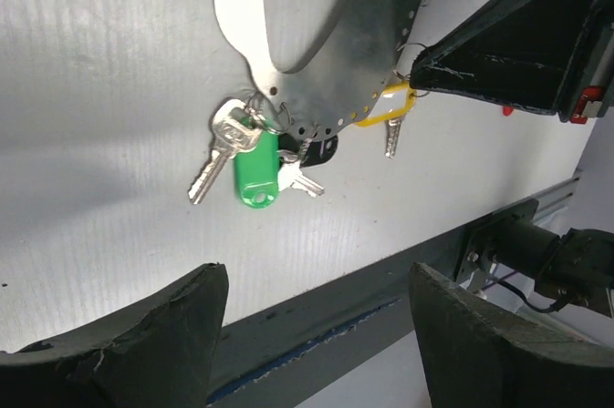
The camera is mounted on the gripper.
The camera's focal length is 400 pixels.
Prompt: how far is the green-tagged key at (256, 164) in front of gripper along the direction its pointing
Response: 6.8 cm

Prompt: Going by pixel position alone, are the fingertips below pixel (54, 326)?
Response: no

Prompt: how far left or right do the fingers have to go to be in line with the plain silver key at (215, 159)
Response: 4.8 cm left

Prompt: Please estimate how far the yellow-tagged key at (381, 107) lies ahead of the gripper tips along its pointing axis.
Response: 13.6 cm

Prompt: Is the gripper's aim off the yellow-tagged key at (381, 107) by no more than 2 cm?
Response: no

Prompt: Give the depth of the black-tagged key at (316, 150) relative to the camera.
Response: 22.9 cm

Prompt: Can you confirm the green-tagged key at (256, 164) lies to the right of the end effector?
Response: no

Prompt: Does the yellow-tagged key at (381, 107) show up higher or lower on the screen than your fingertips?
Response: higher

